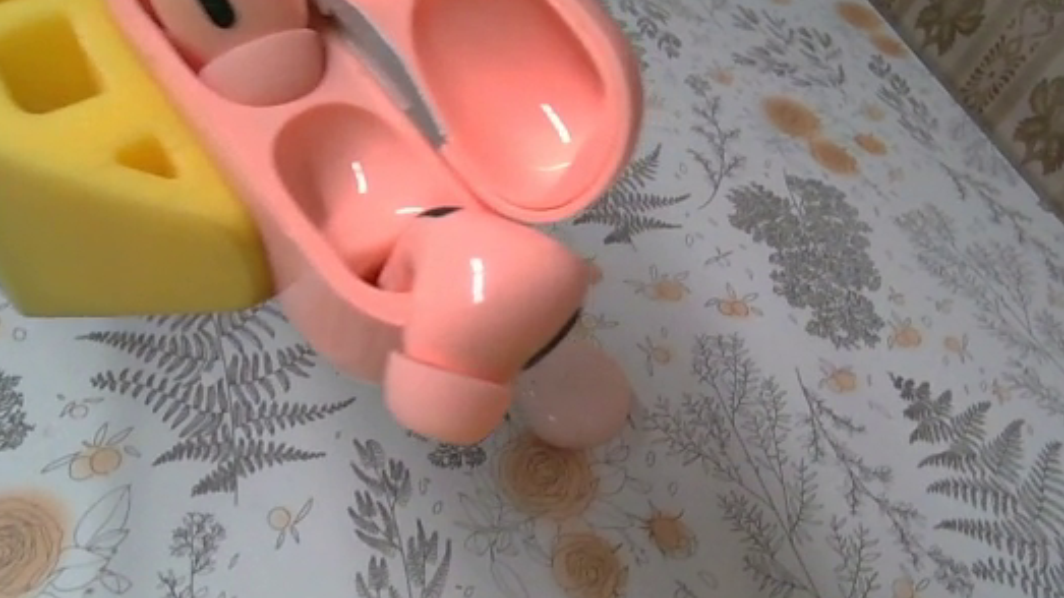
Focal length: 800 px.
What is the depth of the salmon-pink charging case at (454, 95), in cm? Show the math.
Physical size ≈ 4.1 cm
Endpoints: (251, 213), (602, 11)
Size in the image = sqrt((602 - 251)^2 + (213 - 11)^2) = 405 px
Depth = focal length * physical size / size in the image = 800 * 4.1 / 405 = 8.1 cm
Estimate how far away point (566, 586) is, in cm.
29.5
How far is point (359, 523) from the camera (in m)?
0.29
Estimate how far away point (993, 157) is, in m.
0.54
